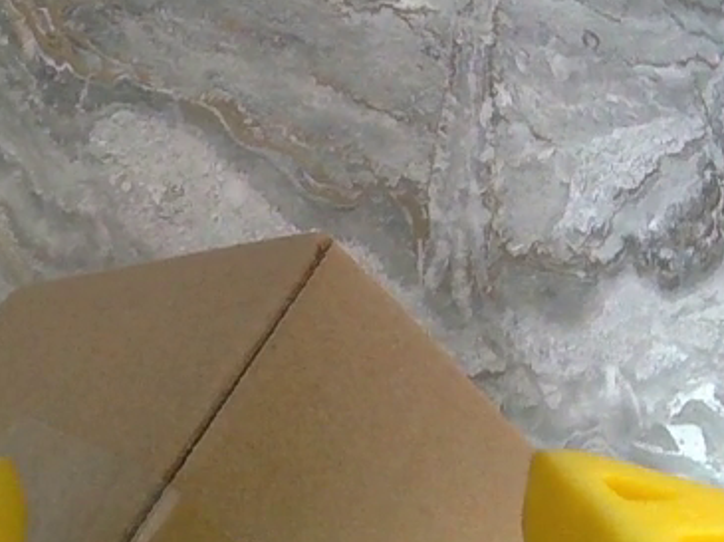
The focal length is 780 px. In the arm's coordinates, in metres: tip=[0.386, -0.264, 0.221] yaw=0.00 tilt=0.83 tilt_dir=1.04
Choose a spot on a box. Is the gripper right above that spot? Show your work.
Box: pixel (274, 489)
Where the gripper would land: (183, 476)
Offset right in the picture ≈ 0.016 m
Offset up in the picture ≈ -0.003 m
Picture right, in the arm's axes = (cos(yaw), sin(yaw)) = (cos(0.00), sin(0.00)) = (1.000, 0.000)
Picture up, in the arm's axes = (-sin(yaw), cos(yaw)) = (0.000, 1.000)
Move = offset right × picture right + offset up × picture up = 0.016 × (1.000, 0.000) + (-0.003) × (0.000, 1.000) = (0.016, -0.003) m
Goal = tip + move = (0.386, -0.264) + (0.016, -0.003) = (0.402, -0.267) m
Length of the move = √(0.016² + (-0.003)²) = 0.016 m
Lined up (within 0.02 m)? 0.016 < 0.02, so yes
